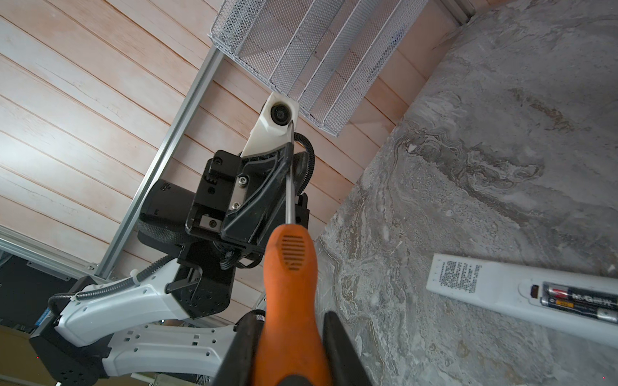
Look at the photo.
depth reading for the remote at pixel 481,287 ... 28.4cm
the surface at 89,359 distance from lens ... 31.3cm
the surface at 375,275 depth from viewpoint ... 43.3cm
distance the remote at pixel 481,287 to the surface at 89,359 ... 51.0cm
